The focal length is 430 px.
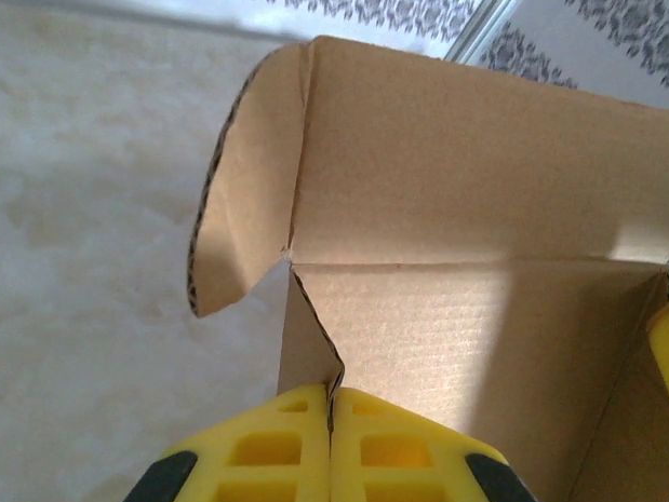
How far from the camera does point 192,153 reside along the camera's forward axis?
1.161 ft

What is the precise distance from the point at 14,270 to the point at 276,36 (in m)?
0.438

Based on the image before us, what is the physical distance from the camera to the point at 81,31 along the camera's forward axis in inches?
15.17

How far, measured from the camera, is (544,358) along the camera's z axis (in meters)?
0.142

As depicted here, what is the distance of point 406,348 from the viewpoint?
119 millimetres

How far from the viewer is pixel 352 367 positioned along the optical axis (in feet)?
0.370

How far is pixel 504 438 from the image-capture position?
0.148 metres

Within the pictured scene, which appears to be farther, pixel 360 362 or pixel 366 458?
pixel 360 362

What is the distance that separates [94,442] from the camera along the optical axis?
0.208 meters

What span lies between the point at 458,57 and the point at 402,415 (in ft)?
2.531

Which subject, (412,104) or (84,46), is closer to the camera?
(412,104)

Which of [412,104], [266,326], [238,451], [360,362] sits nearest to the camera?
[238,451]

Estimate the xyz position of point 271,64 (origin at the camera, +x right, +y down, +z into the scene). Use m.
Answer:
(-0.011, -0.032, 0.074)

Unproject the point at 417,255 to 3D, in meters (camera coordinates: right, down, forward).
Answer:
(0.022, 0.001, 0.111)

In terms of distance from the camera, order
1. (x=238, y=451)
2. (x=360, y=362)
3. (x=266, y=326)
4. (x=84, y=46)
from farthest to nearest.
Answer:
(x=84, y=46) > (x=266, y=326) > (x=360, y=362) > (x=238, y=451)

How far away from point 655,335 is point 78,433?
0.244 m

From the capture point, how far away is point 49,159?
29.2 centimetres

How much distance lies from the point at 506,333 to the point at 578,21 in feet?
2.148

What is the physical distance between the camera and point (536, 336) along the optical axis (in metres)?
0.136

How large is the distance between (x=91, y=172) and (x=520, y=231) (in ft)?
0.966

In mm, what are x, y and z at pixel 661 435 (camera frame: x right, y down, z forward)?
(112, 63, 146)

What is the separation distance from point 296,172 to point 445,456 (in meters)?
0.058

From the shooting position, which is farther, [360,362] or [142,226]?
[142,226]
